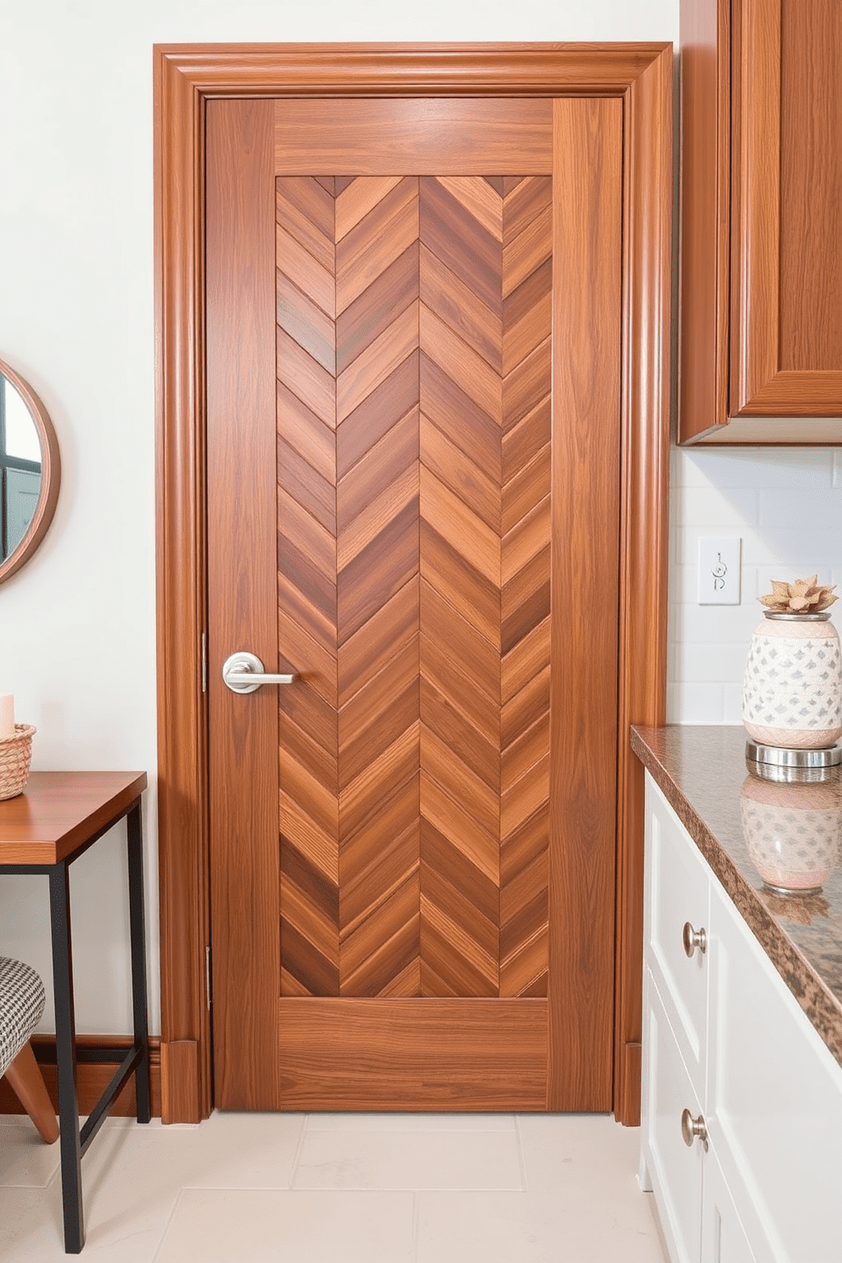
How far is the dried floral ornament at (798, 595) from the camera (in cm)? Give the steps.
Edges: (758, 599), (835, 593)
Physical size ≈ 12.8 cm
Size in the image = √((835 − 758)² + (599 − 593)²) = 77 px
Focal length ≈ 960 px
Depth = focal length × physical size / size in the image = 960 × 12.8 / 77 = 159.6 cm
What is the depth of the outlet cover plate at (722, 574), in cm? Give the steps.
Edges: (719, 537), (719, 605)
Physical size ≈ 14.0 cm
Size in the image = 605 − 537 = 68 px
Depth = focal length × physical size / size in the image = 960 × 14.0 / 68 = 197.6 cm
